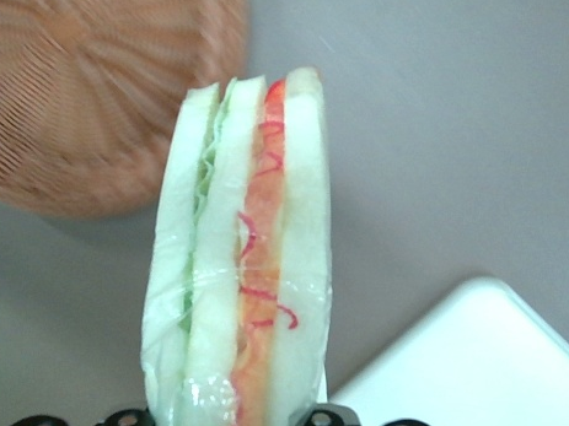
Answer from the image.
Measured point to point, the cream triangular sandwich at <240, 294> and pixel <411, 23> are 340 millimetres apart.
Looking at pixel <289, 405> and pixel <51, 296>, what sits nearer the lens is pixel <289, 405>.
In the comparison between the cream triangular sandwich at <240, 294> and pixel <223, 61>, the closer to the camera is the cream triangular sandwich at <240, 294>.
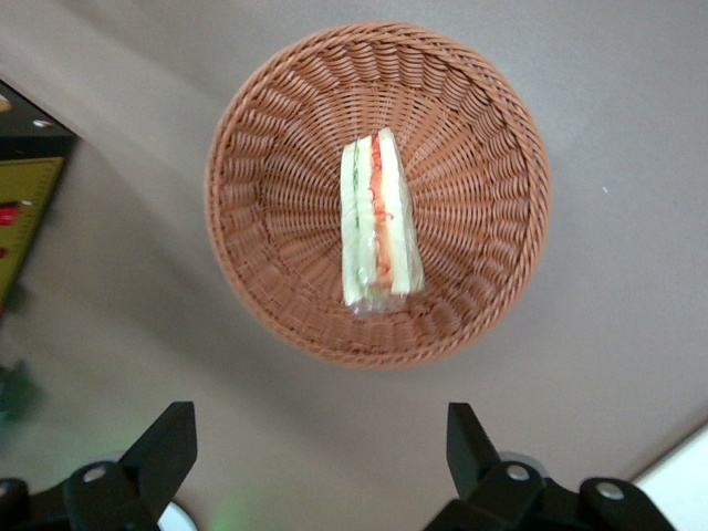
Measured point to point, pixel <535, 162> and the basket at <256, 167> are 245 millimetres apart.
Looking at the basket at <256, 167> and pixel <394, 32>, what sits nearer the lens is pixel <394, 32>.
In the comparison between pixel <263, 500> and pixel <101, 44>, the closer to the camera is pixel <101, 44>.
